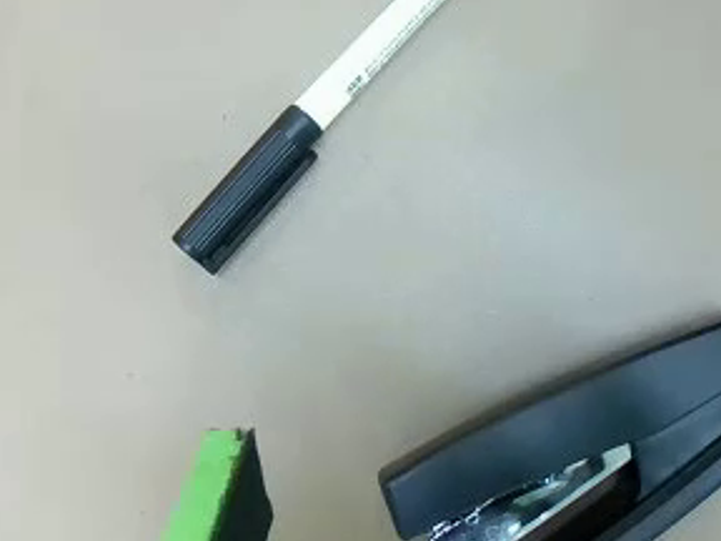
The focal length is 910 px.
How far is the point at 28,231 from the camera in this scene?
0.833ft

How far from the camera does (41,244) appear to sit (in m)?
0.254

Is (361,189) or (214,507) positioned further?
(361,189)

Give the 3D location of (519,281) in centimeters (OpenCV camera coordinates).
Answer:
(4.5, 0.3, 25.5)

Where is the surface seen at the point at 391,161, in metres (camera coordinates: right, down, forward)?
(0.009, -0.031, 0.256)

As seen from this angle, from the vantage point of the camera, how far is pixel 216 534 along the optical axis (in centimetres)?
12.0

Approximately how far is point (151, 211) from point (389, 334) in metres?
0.076

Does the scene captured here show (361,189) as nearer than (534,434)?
No

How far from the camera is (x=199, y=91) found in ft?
0.841

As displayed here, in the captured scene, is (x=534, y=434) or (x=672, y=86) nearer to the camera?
(x=534, y=434)

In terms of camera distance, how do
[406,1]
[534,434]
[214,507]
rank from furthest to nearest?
[406,1] > [534,434] > [214,507]

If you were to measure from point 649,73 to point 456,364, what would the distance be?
10.5cm

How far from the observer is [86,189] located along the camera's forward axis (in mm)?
255

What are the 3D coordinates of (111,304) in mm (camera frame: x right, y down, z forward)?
(-72, 10, 253)

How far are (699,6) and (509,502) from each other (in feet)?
0.529

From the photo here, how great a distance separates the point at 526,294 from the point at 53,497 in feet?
0.494

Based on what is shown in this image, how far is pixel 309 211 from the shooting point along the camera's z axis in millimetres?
255

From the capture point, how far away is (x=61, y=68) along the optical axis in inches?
10.08

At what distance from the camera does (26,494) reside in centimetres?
25.0

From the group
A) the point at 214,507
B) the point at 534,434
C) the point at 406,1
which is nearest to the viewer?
the point at 214,507

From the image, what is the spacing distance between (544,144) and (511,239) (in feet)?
0.097

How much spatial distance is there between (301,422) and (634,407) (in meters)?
0.092

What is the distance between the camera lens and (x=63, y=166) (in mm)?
255
